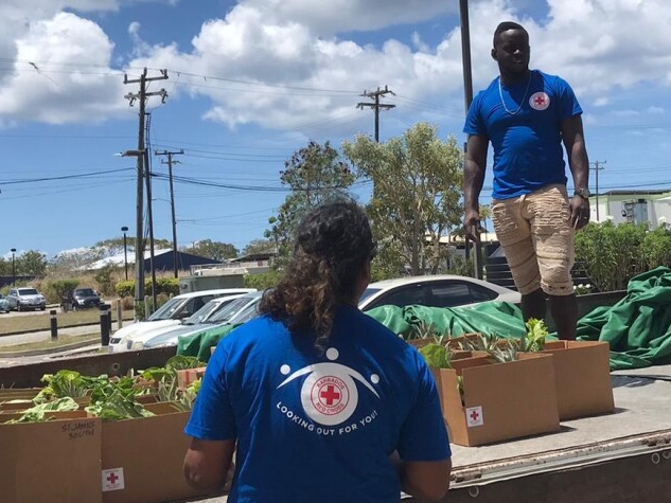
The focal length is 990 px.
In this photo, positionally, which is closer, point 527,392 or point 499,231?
point 527,392

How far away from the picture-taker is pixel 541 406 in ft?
11.9

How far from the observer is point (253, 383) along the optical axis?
2.19 m

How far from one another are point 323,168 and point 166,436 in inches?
958

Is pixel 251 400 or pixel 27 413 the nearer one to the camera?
pixel 251 400

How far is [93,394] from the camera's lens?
130 inches

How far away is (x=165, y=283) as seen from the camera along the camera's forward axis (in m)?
54.5

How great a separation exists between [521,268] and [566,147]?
2.25 ft

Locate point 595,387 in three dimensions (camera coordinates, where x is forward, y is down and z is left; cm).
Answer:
(396, 55, -105)

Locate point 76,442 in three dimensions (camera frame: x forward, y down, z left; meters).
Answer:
(2.78, 0.53, 0.72)

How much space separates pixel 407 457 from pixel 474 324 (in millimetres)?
3176

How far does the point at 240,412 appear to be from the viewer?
2221 mm

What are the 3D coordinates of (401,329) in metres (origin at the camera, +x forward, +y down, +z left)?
(5.32, 0.42, -0.35)

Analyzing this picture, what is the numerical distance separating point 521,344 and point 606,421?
0.45 metres

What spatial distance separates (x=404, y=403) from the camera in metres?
2.25

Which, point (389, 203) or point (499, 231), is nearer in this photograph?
point (499, 231)

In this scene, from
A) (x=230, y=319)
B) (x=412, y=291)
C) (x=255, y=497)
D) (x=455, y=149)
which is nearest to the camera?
(x=255, y=497)

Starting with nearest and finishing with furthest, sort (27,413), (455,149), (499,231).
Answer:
1. (27,413)
2. (499,231)
3. (455,149)

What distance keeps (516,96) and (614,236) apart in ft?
25.2

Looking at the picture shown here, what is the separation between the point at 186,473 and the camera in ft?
7.59

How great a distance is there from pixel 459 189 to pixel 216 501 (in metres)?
21.4

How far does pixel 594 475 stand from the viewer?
3113 mm

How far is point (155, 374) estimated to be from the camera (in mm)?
4018
